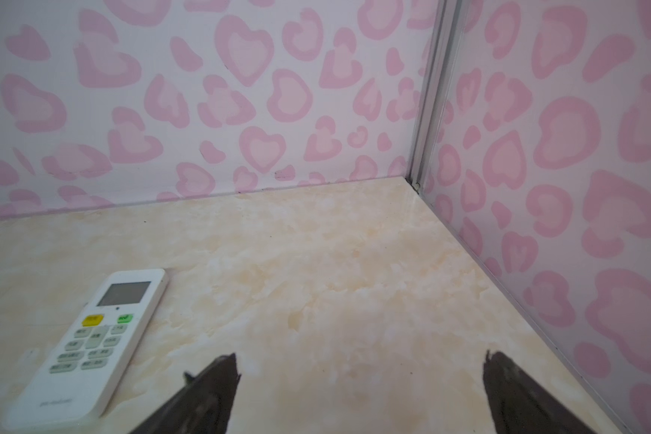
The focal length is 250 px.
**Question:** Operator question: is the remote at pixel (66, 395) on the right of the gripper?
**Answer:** no

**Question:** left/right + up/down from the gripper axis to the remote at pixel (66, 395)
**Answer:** left: 20.8 centimetres, down: 9.6 centimetres

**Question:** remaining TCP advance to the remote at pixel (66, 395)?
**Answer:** 5.1 centimetres

